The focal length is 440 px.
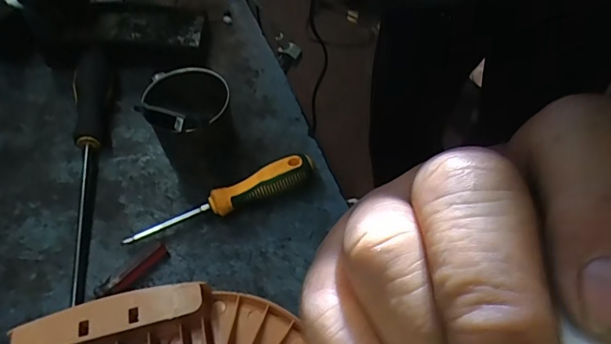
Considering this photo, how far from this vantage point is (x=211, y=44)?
1.597 feet

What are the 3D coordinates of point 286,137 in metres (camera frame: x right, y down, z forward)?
(-0.018, -0.032, 0.412)

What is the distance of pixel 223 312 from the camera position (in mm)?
262

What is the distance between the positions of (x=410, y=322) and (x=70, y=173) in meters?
0.374

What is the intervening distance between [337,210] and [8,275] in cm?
25.6

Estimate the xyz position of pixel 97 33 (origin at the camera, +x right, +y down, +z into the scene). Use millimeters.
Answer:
(-223, -148, 475)

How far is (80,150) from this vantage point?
396 millimetres

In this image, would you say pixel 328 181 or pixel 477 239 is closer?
pixel 477 239

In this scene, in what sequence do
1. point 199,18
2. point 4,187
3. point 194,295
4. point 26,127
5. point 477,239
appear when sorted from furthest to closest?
1. point 199,18
2. point 26,127
3. point 4,187
4. point 194,295
5. point 477,239

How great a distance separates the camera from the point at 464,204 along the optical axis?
89 mm

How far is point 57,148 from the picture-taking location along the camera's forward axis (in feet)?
1.325

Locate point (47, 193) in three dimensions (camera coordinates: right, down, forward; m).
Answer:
(-0.219, 0.018, 0.377)

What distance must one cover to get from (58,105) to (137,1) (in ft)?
0.462

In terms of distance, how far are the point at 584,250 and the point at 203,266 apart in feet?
0.968

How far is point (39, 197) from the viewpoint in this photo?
14.73 inches

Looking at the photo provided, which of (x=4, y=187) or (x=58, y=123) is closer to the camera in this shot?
(x=4, y=187)

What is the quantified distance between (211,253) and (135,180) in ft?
0.326

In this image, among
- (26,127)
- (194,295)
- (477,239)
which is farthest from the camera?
(26,127)

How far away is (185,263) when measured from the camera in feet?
1.115

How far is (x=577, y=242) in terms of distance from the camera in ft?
0.264

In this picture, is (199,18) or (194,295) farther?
(199,18)

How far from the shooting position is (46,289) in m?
0.329

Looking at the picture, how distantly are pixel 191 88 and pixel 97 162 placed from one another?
106 mm
